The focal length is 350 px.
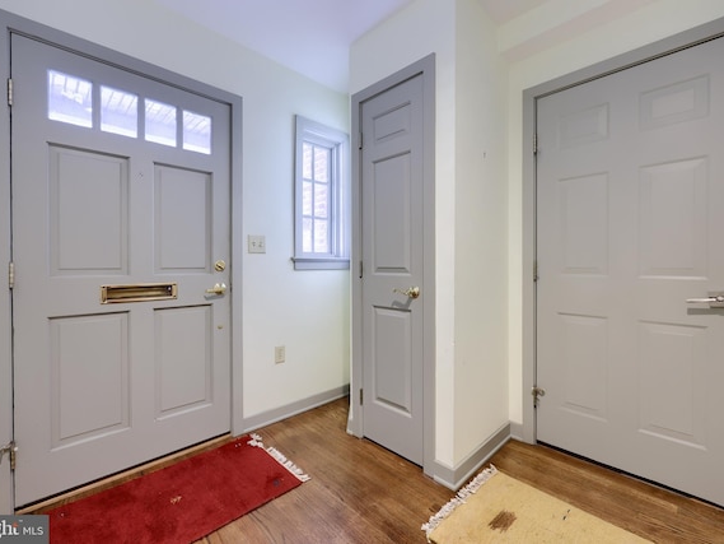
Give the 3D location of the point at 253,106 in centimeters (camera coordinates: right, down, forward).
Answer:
(-70, -108, 227)

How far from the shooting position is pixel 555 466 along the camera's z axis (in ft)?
6.04

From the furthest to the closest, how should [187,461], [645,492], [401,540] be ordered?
[187,461] → [645,492] → [401,540]

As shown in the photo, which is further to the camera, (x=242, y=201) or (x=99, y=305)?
(x=242, y=201)

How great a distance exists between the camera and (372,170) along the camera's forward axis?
6.81ft

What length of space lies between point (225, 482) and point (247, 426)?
519 millimetres

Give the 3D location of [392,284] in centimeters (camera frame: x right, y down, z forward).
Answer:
(18, 7, 198)

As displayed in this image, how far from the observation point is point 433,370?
1.78 m

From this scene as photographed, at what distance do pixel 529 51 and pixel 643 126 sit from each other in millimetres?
761

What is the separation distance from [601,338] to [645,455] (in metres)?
0.58

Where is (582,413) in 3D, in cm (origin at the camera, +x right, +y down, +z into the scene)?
(122, 78, 190)

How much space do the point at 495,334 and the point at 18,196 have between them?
245 centimetres

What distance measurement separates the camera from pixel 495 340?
6.66 feet

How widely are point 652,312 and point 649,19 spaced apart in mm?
1409

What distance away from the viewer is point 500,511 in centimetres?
109

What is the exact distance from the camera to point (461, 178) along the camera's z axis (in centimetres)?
172

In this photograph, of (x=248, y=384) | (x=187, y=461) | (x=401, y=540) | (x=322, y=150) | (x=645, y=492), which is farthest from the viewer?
(x=322, y=150)

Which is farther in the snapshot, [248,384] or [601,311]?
[248,384]

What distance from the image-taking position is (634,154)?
1.70m

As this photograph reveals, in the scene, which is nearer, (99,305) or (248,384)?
(99,305)

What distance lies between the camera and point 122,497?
1625 millimetres

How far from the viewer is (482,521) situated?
1.04 m

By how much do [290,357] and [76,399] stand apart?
118cm
